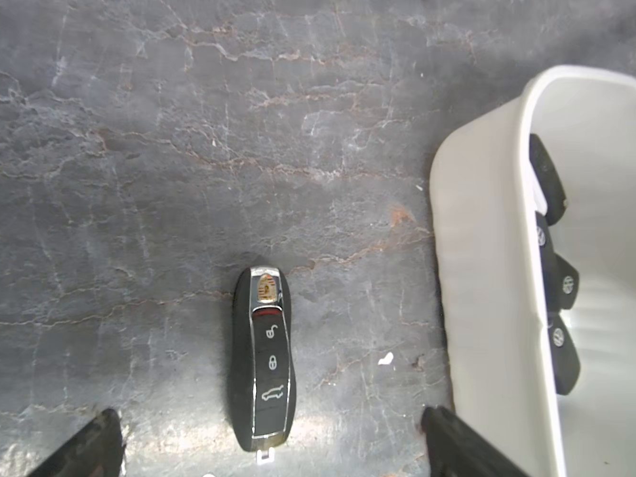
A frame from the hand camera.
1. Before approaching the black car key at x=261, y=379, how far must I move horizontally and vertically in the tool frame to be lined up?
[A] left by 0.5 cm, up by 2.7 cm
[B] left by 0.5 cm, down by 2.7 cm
B
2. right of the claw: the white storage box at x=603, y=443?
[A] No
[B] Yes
B
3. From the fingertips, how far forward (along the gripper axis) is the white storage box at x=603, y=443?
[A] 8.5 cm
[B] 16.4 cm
A
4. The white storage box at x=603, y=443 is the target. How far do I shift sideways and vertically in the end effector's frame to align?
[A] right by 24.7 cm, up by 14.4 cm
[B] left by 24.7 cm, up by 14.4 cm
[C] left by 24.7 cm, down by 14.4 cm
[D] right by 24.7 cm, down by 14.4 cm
D
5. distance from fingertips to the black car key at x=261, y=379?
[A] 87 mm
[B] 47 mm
B
